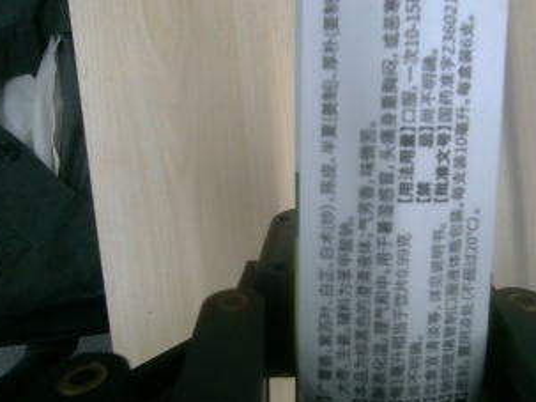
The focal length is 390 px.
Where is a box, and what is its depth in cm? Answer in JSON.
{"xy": [400, 197], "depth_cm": 6.1}
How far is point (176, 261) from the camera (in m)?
0.28
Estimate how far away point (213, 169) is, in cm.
27.2
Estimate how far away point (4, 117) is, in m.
0.32
